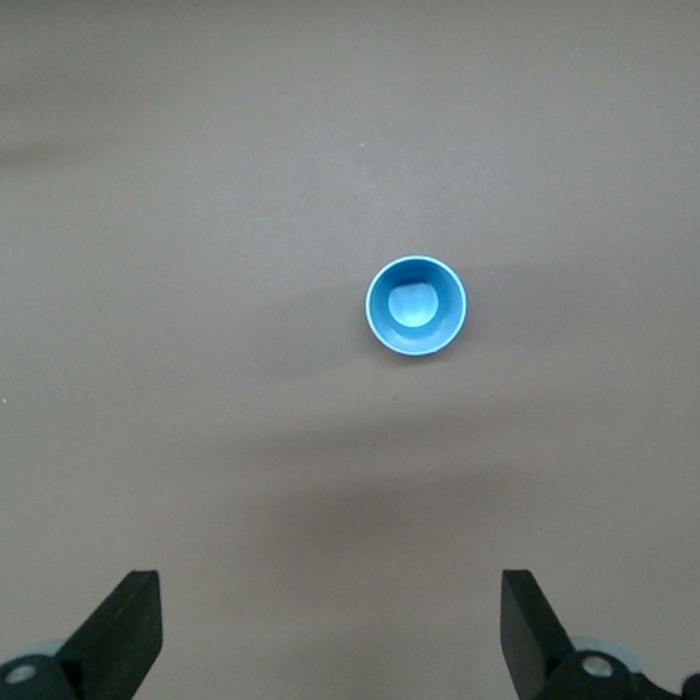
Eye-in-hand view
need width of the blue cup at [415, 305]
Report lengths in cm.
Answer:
Close to 9.3 cm.
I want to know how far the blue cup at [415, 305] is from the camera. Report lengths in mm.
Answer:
567 mm from the camera.
